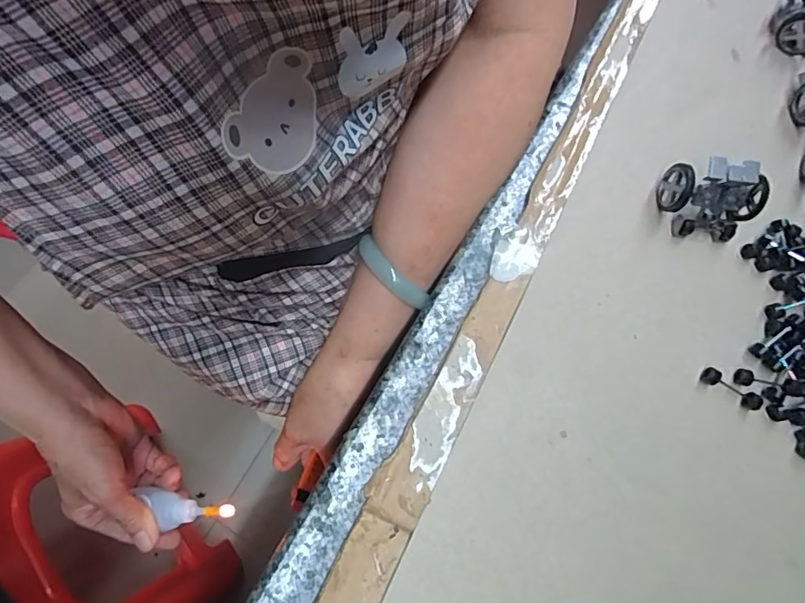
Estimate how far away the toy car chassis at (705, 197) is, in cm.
28.7
